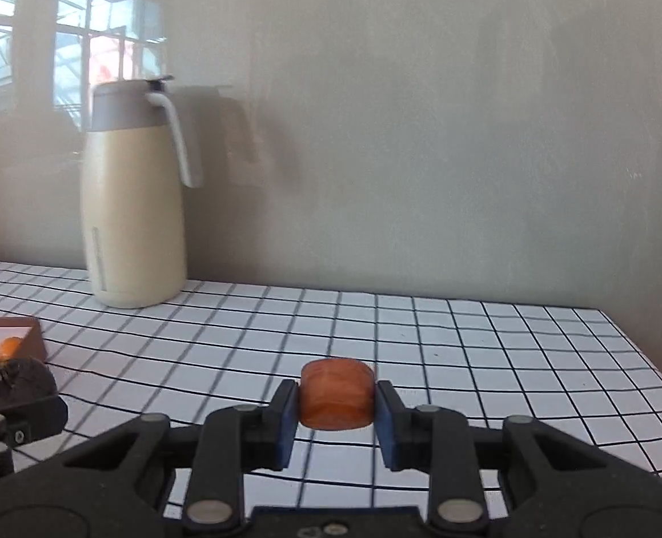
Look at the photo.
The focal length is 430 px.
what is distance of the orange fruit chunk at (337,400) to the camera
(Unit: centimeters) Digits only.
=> 13.1
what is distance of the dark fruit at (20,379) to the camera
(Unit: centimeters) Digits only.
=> 15.4
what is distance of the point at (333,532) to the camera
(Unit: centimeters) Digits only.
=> 5.2
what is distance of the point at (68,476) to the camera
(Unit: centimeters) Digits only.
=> 5.7
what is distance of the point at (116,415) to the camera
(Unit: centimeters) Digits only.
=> 30.8
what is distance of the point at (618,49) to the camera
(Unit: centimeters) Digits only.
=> 44.0
